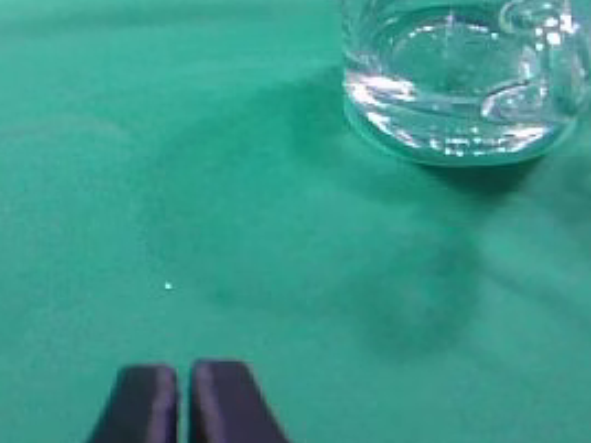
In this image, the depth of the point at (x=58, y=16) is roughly 41.8 cm.
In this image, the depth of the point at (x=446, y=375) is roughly 29.4 cm.
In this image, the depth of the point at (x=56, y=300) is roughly 31.2 cm.
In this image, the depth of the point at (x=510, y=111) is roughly 33.8 cm.
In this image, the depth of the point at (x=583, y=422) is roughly 28.5 cm.
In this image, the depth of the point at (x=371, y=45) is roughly 33.6 cm.
